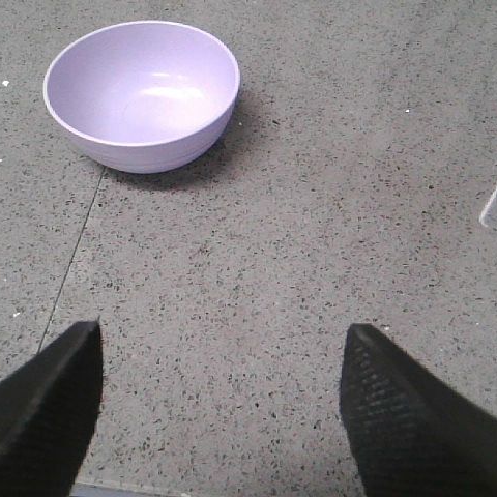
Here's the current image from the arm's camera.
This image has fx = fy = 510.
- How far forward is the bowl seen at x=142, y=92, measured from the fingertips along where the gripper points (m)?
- Close to 0.32m.
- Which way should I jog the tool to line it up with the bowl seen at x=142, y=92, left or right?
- Should be left.
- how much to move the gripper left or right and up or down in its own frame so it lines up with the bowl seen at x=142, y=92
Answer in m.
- Move the gripper 0.06m to the left and 0.03m up.
